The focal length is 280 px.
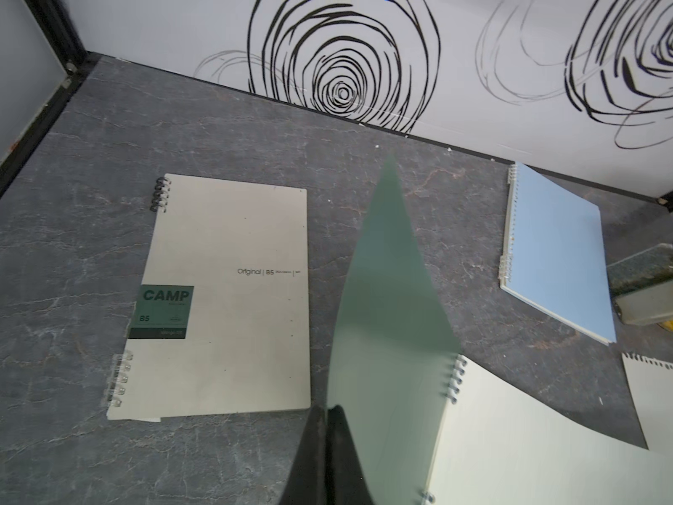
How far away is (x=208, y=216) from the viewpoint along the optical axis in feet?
1.156

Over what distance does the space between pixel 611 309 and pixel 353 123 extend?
0.510 m

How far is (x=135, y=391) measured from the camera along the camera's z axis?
259 mm

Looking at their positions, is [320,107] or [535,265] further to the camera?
[320,107]

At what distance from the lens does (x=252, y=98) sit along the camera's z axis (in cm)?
46.6

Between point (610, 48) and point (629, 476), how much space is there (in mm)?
540

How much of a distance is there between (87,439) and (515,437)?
438mm

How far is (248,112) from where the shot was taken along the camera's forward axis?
0.452 m

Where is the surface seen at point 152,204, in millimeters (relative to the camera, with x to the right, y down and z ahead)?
(-229, -56, 345)

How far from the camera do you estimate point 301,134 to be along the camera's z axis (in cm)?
46.0

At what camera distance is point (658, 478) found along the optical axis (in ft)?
1.154

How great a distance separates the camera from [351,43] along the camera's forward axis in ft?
1.451

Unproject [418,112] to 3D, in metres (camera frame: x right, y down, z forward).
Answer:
(0.149, -0.241, 0.527)

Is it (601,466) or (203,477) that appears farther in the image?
(601,466)

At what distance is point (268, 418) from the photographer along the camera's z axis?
284 mm

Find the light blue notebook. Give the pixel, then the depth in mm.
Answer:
[555,249], 483 mm

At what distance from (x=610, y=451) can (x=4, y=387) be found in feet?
2.130

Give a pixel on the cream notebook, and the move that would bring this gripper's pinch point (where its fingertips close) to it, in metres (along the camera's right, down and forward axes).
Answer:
(231, 283), offset (-0.119, -0.017, 0.231)

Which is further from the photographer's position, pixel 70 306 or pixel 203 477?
pixel 70 306
